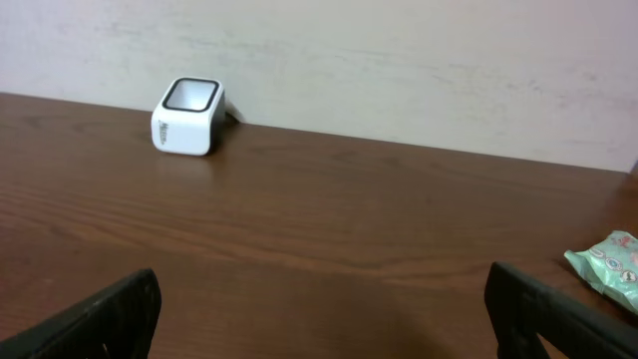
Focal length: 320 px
Which way is the teal packet from the gripper, left or right?
[A] left
[B] right
[B]
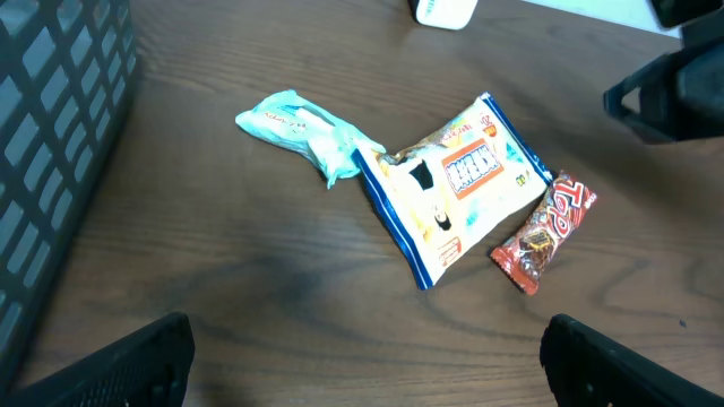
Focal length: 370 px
Which way is the teal packet from the gripper, left or right?
[A] left
[B] right
[A]
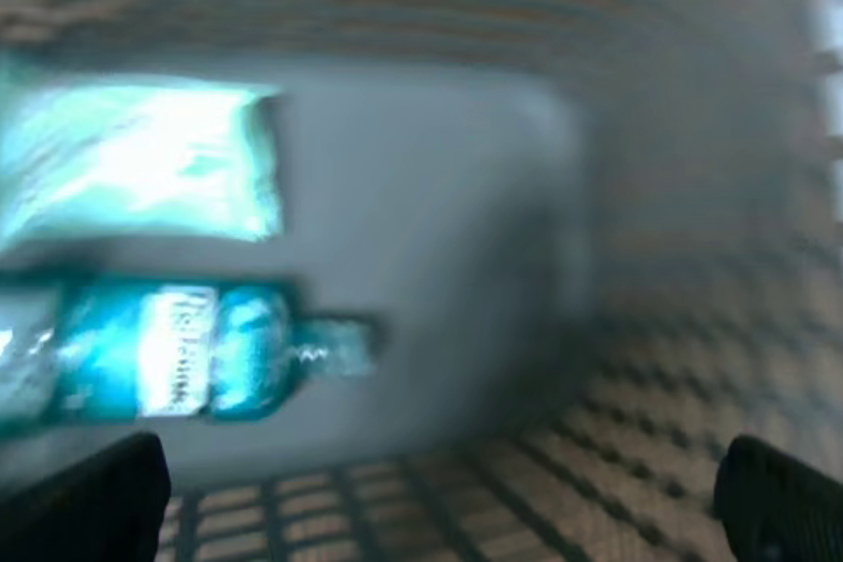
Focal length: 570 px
Which way is the teal packet @ <110, 154> from the gripper, left or right?
[A] left
[B] right
[A]
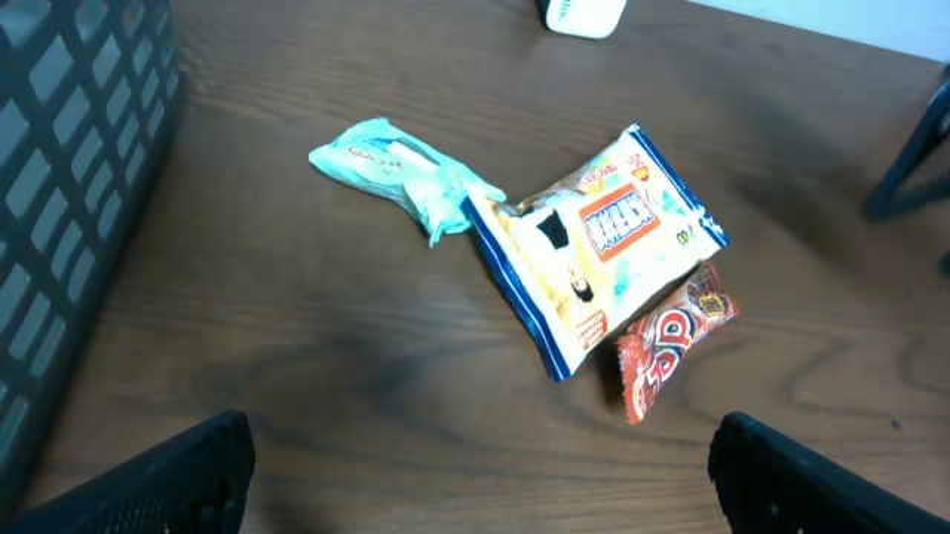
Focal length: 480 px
Which way is the teal packet from the gripper, left or right?
[A] left
[B] right
[A]
